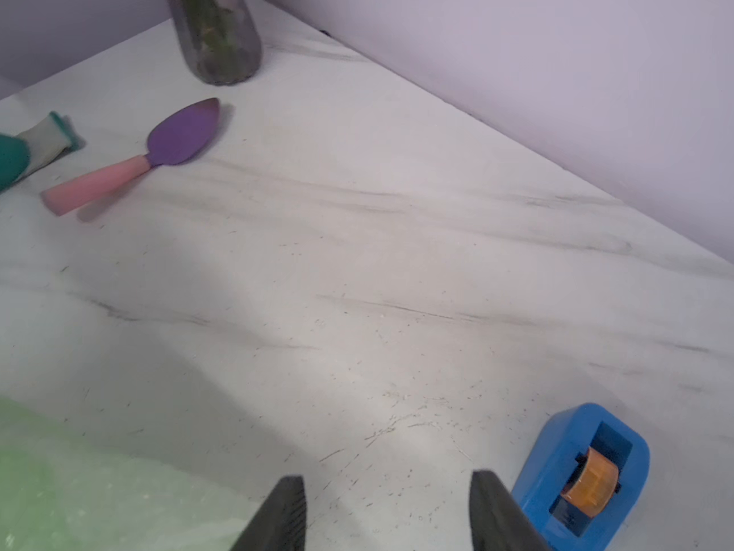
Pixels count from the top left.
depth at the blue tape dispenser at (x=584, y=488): 23.2 cm
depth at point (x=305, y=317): 35.4 cm
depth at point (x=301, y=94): 51.9 cm
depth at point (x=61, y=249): 40.5 cm
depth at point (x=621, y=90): 37.1 cm
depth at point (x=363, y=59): 55.5 cm
